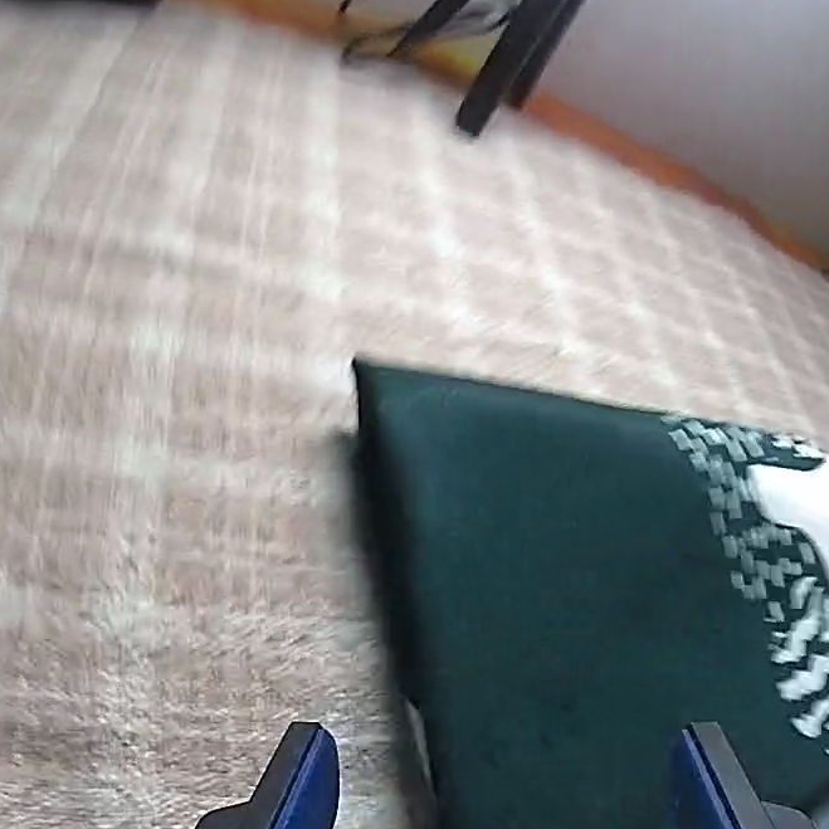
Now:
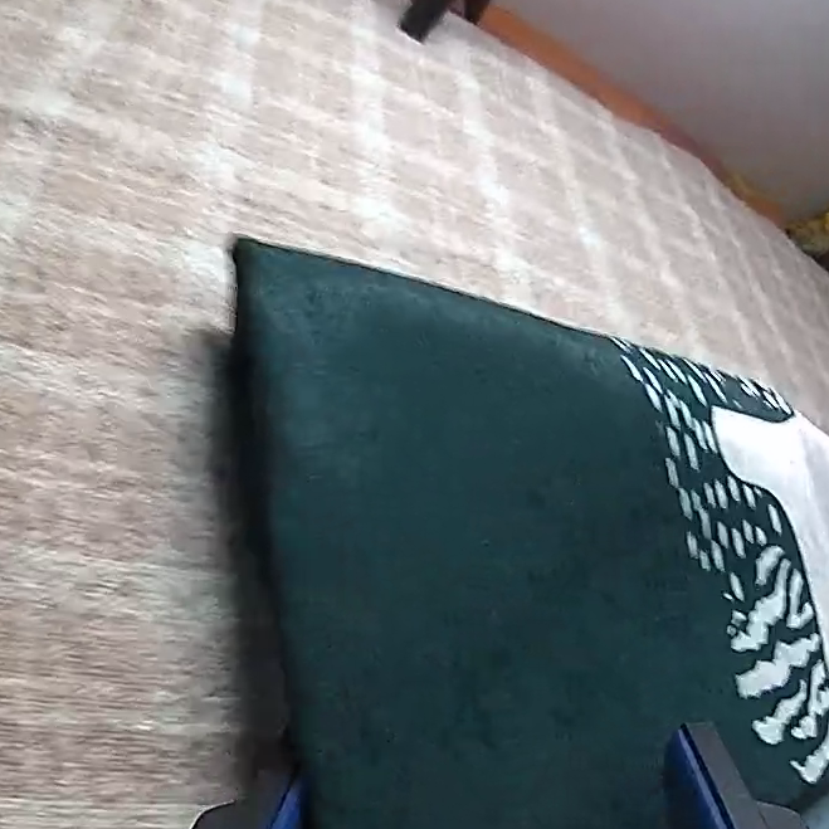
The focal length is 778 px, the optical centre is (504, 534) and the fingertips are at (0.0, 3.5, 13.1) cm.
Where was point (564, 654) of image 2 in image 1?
[626, 676]
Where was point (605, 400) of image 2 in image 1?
[656, 468]
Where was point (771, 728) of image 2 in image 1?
[809, 724]
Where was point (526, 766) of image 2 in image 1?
[597, 768]
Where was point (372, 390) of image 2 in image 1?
[466, 479]
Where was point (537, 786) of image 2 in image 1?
[606, 785]
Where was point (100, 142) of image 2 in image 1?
[225, 272]
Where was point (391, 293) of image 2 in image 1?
[479, 397]
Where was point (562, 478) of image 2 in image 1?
[621, 536]
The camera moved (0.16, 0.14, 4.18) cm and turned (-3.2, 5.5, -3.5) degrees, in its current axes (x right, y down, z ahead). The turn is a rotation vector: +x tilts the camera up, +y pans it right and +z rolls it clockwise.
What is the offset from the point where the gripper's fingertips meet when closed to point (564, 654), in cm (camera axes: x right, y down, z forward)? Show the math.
In image 1: (626, 676)
Lens distortion: too large to triangulate
Depth by eye ≈ 13.4 cm
Right of the camera = (x - centre x) × depth / focal length = (564 - 504) × 13.4 / 778 = 1.0 cm
Down from the camera = (y - centre y) × depth / focal length = (654 - 534) × 13.4 / 778 = 2.1 cm
From the fingertips = (right, down, depth) - fingertips = (1.0, 2.1, 13.4) - (0.0, 3.5, 13.1) = (1.0, -1.4, 0.3) cm
Between the fingers? maybe
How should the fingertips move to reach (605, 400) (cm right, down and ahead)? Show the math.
In image 1: (656, 468)
Lens distortion: small
Without the rotation = (656, 468) rotated by (3.2, -5.5, 3.5) degrees = (585, 432)
Shift in y = 432 - 400 = 32 px
Pixels from centre = 432 - 534 = -102 px
Depth = (focal length × move down - pixels from centre × move ahead) / shift = (778 × 0.14 - (-102) × 4.18) / 32 = (108.92 - (-426.36)) / 32 = 535.28 / 32 = 16.7 cm
Right of the camera = (x - centre x) × depth / focal length = (605 - 504) × 16.7 / 778 = 2.2 cm
Down from the camera = (y - centre y) × depth / focal length = (400 - 534) × 16.7 / 778 = -2.9 cm
From the fingertips = (right, down, depth) - fingertips = (2.2, -2.9, 16.7) - (0.0, 3.5, 13.1) = (2.2, -6.4, 3.6) cm
Between the fingers? no
